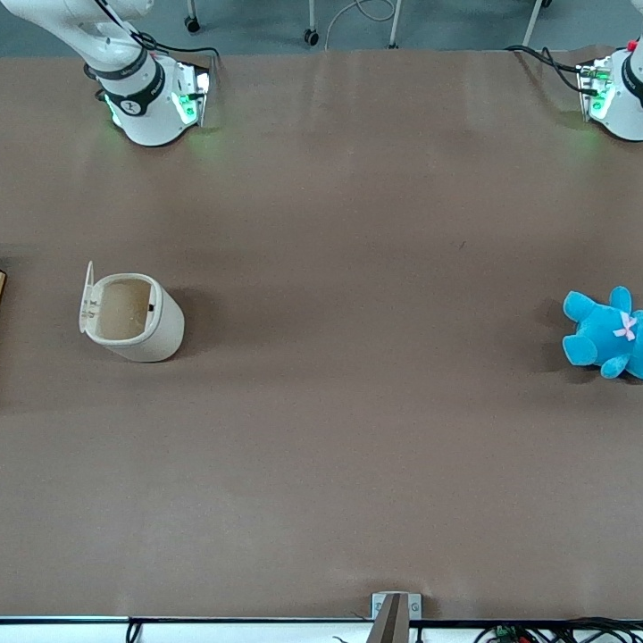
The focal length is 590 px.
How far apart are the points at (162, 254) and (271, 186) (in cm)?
26.7
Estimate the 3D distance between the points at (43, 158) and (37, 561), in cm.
83.3
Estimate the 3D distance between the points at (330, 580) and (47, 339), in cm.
70.6
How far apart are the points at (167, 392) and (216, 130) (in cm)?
59.5
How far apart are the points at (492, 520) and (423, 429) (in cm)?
19.4
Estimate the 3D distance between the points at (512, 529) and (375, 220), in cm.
64.9
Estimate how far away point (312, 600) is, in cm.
96.7
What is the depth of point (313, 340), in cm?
113.1
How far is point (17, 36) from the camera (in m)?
2.493
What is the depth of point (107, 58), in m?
1.072
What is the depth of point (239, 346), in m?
1.132
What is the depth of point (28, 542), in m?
1.008
